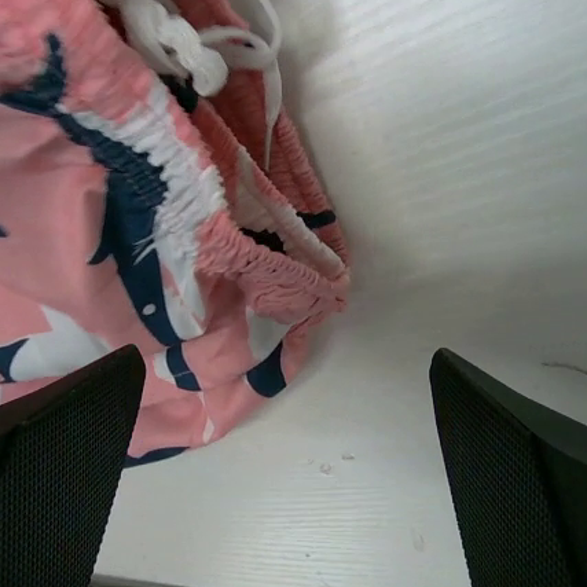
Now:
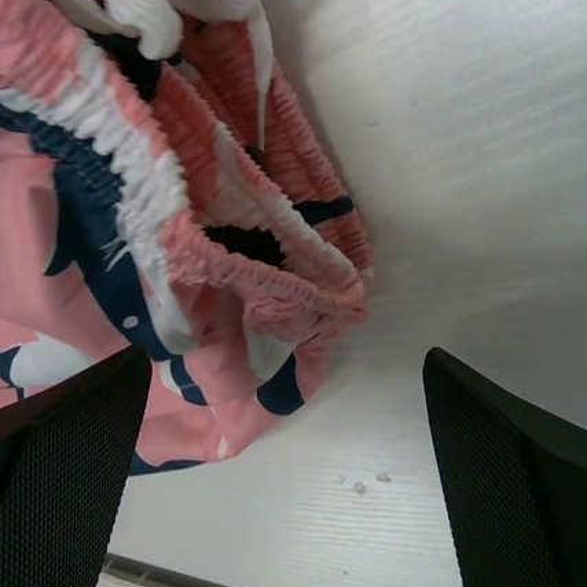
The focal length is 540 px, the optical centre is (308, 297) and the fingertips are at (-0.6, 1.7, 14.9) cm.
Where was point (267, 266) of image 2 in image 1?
[283, 256]
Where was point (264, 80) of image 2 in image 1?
[273, 115]
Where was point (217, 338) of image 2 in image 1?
[218, 326]
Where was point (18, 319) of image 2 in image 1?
[56, 303]
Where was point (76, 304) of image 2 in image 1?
[109, 291]
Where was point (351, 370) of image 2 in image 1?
[324, 358]
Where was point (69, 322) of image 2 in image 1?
[102, 306]
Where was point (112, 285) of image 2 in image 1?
[138, 276]
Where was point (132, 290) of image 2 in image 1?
[154, 282]
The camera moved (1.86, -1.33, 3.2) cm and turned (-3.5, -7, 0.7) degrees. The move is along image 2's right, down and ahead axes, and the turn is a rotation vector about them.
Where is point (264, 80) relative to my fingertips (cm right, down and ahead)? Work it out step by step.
In image 1: (273, 115)
Lens distortion: small
With the camera's turn undone = (273, 115) rotated by (3.5, 7, -0.7) degrees = (337, 78)
Parallax in x = 337 − 264 = 73 px
Pixels from centre = 337 − 308 = 29 px
Depth = (focal length × move right − pixels from centre × move ahead) / parallax = (540 × 1.86 − 29 × 3.2) / 73 = (1004.4 − 92.8) / 73 = 911.6 / 73 = 12.5 cm
Right of the camera = (x − centre x) × depth / focal length = (264 − 308) × 12.5 / 540 = -1.0 cm
Down from the camera = (y − centre y) × depth / focal length = (80 − 297) × 12.5 / 540 = -5.0 cm
From the fingertips = (right, down, depth) − fingertips = (-1.0, -5.0, 12.5) − (-0.6, 1.7, 14.9) = (-0.4, -6.7, -2.4) cm
Would closing now pinch that exact spot? no
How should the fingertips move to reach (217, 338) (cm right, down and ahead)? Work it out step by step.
In image 1: (218, 326)
Lens distortion: small
With the camera's turn undone = (218, 326) rotated by (3.5, 7, -0.7) degrees = (285, 293)
Parallax in x = 285 − 217 = 68 px
Pixels from centre = 285 − 308 = -23 px
Depth = (focal length × move right − pixels from centre × move ahead) / parallax = (540 × 1.86 − (-23) × 3.2) / 68 = (1004.4 − (-73.6)) / 68 = 1078 / 68 = 15.9 cm
Right of the camera = (x − centre x) × depth / focal length = (217 − 308) × 15.9 / 540 = -2.7 cm
Down from the camera = (y − centre y) × depth / focal length = (338 − 297) × 15.9 / 540 = 1.2 cm
From the fingertips = (right, down, depth) − fingertips = (-2.7, 1.2, 15.9) − (-0.6, 1.7, 14.9) = (-2.1, -0.5, 1.0) cm
Would closing now pinch that exact spot? maybe
